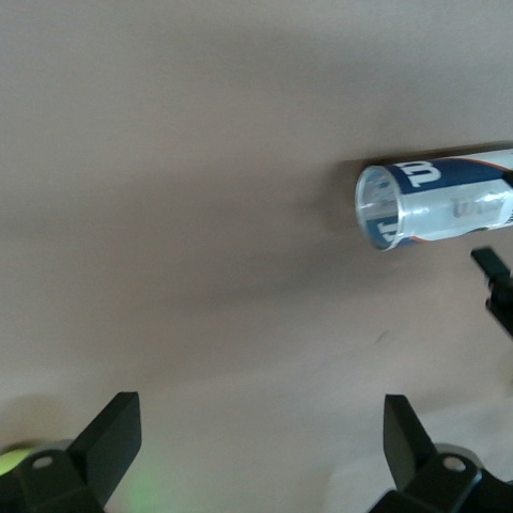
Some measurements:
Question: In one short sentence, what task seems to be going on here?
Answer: Grippers seem to be handling or reaching for a clear container on a pale surface.

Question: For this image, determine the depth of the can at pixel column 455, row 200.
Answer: 35.0 cm

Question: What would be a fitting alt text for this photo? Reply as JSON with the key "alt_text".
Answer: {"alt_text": "A clear plastic container with a blue and white label lies on its side on a pale surface, with black gripper parts at the edges of the view."}

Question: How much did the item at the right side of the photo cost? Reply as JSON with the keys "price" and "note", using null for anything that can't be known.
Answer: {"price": null, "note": "The photo doesn't show what the item cost, so I can't tell."}

